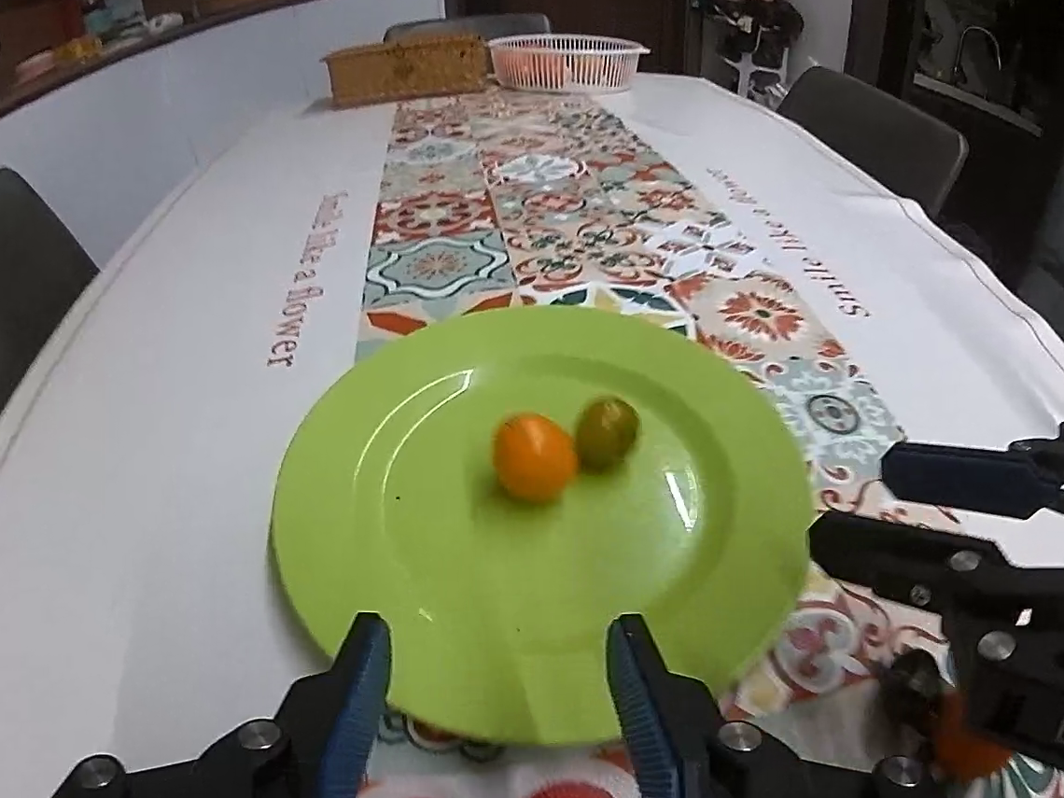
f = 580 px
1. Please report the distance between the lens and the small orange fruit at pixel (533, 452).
approximately 8.5 in
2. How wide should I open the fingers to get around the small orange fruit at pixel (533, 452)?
approximately 1.3 in
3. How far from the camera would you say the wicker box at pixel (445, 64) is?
approximately 28.4 in
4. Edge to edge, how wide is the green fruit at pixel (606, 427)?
approximately 1.0 in
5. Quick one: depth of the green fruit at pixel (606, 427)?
approximately 9.0 in
